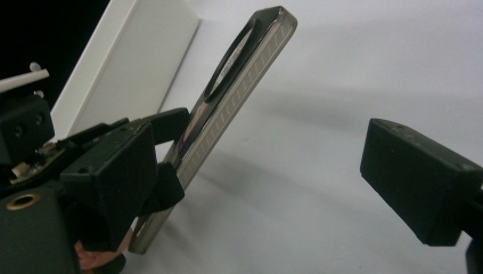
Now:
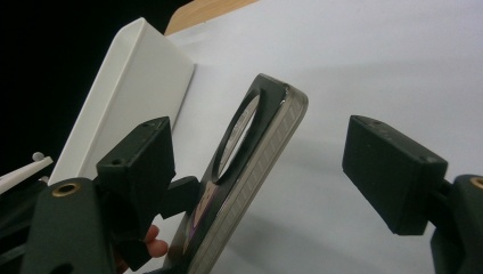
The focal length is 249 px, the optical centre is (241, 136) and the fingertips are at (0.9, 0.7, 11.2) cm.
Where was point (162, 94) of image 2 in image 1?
[165, 45]
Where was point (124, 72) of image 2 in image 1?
[130, 16]
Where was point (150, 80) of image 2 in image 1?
[155, 29]
